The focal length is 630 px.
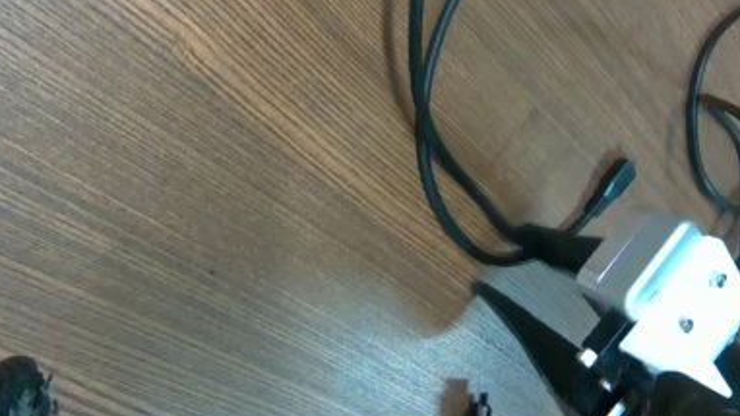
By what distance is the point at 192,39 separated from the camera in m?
0.23

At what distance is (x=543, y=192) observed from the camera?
352 millimetres

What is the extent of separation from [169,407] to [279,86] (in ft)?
0.47

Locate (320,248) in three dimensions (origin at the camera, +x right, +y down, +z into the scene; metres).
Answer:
(-0.023, 0.018, 0.285)

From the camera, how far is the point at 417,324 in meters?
0.33

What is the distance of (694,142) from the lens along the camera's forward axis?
409 millimetres

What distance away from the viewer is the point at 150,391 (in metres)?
0.26

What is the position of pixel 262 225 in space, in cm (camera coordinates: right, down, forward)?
(-4.6, 0.7, 26.7)

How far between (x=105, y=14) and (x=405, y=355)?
8.35 inches

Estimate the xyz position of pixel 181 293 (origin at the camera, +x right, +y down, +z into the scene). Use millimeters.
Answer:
(-77, 34, 255)

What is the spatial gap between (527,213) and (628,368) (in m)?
0.13

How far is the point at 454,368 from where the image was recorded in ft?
1.14

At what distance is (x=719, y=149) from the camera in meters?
0.43

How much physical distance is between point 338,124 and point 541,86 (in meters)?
0.12

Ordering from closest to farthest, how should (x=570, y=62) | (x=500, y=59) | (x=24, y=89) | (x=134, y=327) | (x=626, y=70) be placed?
1. (x=24, y=89)
2. (x=134, y=327)
3. (x=500, y=59)
4. (x=570, y=62)
5. (x=626, y=70)

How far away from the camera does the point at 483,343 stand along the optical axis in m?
0.35

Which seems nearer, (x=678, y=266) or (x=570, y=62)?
(x=678, y=266)

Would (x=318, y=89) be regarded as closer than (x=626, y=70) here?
Yes

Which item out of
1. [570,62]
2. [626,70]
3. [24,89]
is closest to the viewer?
[24,89]

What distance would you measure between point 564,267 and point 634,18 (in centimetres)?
15.3

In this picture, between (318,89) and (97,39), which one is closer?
(97,39)

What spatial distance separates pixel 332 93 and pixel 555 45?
13.5 cm

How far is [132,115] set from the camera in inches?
9.02
